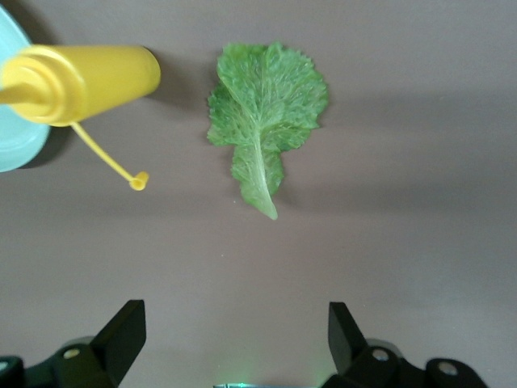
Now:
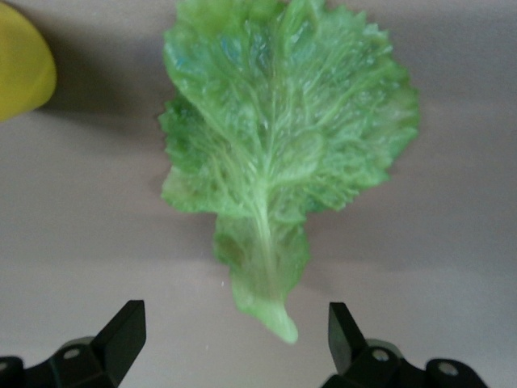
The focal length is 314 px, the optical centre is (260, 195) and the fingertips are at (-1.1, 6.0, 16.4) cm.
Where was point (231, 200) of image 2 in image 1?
[242, 136]
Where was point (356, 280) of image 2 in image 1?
[311, 194]
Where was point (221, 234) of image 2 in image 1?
[237, 157]
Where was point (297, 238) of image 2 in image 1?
[276, 163]
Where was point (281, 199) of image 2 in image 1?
[267, 139]
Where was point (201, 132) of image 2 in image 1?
[228, 106]
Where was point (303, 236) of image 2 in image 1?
[279, 162]
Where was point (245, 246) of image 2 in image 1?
[249, 163]
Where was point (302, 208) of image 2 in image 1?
[278, 145]
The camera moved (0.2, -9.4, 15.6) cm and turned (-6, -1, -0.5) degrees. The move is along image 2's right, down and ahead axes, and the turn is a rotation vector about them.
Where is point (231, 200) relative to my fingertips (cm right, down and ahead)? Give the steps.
Same point in image 1: (242, 136)
Lens distortion: small
With the camera's turn undone = (242, 136) rotated by (6, 1, 0.5) degrees = (248, 101)
Parallax in y = 101 - 200 = -99 px
Pixels from centre = 101 - 195 = -94 px
Depth = (focal length * move down - pixels from centre * move ahead) / parallax = (314 * (-9.4) - (-94) * 15.6) / (-99) = (-2951.6 - (-1466.4)) / (-99) = -1485.2 / (-99) = 15.0 cm
Right of the camera = (x - centre x) * depth / focal length = (231 - 260) * 15.0 / 314 = -1.4 cm
Down from the camera = (y - centre y) * depth / focal length = (200 - 195) * 15.0 / 314 = 0.2 cm
Offset = (right, down, depth) - fingertips = (-1.4, 0.2, 15.0) - (-1.1, 6.0, 16.4) = (-0.3, -5.8, -1.4) cm
Would closing now pinch that exact spot? no
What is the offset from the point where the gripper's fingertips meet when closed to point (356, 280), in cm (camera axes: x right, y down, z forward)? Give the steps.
Same point in image 1: (311, 194)
Lens distortion: small
With the camera's turn undone = (311, 194) rotated by (6, 1, 0.5) degrees = (317, 161)
Parallax in y = 161 - 280 = -119 px
Pixels from centre = 161 - 195 = -34 px
Depth = (focal length * move down - pixels from centre * move ahead) / parallax = (314 * (-9.4) - (-34) * 15.6) / (-119) = (-2951.6 - (-530.4)) / (-119) = -2421.2 / (-119) = 20.3 cm
Right of the camera = (x - centre x) * depth / focal length = (356 - 260) * 20.3 / 314 = 6.2 cm
Down from the camera = (y - centre y) * depth / focal length = (280 - 195) * 20.3 / 314 = 5.5 cm
Offset = (right, down, depth) - fingertips = (6.2, 5.5, 20.3) - (-1.1, 6.0, 16.4) = (7.3, -0.5, 3.9) cm
Would closing now pinch that exact spot? no
